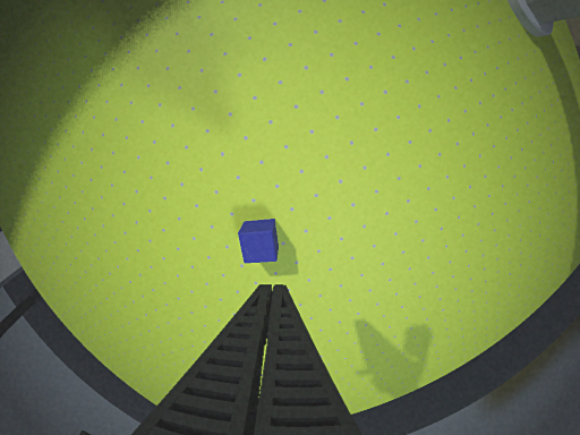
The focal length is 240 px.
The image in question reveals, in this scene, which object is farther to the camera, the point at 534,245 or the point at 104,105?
the point at 534,245

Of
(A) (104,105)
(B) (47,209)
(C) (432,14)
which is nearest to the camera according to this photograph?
(C) (432,14)

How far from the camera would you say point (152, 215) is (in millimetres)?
223

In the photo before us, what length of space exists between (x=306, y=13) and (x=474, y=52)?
0.569 ft

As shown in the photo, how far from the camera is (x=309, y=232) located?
0.226 meters

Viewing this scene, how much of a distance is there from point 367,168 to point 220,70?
0.154 meters

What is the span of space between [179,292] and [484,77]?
41.5cm

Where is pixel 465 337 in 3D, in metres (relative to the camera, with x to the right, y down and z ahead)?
(0.285, 0.195, 0.290)

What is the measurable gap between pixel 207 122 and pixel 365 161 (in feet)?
0.464

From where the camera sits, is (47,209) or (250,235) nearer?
(250,235)

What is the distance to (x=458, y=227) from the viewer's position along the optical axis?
0.222 meters

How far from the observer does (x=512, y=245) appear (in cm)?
23.0

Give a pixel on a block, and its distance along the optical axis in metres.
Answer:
(258, 240), 0.197 metres

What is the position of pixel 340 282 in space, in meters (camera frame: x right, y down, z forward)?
(0.053, 0.069, 0.246)

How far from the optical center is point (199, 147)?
199 mm

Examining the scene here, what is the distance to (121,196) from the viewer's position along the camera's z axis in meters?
0.216

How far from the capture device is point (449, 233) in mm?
225

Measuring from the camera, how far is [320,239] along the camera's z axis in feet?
0.750
